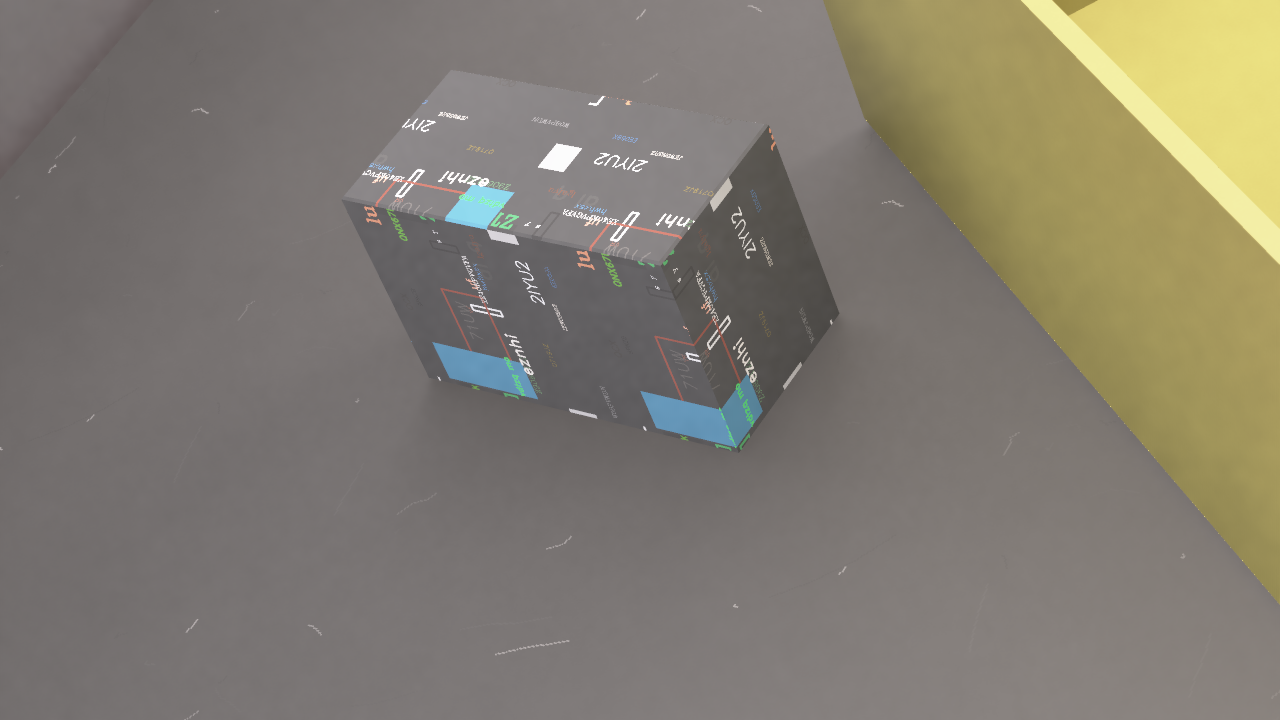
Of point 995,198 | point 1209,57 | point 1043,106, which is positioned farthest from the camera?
point 1209,57

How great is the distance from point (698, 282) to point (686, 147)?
44mm

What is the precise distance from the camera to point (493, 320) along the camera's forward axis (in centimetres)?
104.3

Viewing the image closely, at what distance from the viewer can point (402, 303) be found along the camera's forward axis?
41.95 inches

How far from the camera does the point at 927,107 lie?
3.329 feet

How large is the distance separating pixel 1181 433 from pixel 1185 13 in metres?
0.22

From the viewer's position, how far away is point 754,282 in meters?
1.01

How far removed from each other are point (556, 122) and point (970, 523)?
17.9 cm

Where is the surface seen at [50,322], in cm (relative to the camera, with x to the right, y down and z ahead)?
(-20.3, -1.3, 117.6)

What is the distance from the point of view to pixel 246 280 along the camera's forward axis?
115.8 cm

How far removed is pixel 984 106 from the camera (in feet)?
3.10

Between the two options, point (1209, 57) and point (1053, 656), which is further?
point (1209, 57)

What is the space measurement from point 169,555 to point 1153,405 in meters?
0.32

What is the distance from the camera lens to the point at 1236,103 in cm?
105.7

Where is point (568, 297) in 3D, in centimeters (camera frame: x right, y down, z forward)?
(-2.1, -1.8, 101.0)

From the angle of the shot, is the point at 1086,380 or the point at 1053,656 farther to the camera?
the point at 1086,380

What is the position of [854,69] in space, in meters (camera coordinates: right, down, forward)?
(0.068, -0.092, 1.089)

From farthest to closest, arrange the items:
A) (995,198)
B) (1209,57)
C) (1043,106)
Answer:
1. (1209,57)
2. (995,198)
3. (1043,106)

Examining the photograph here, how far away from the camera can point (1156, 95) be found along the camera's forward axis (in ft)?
3.52

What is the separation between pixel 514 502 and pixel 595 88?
0.20 m

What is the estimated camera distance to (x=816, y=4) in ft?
3.84

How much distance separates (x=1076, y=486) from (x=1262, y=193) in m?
0.12
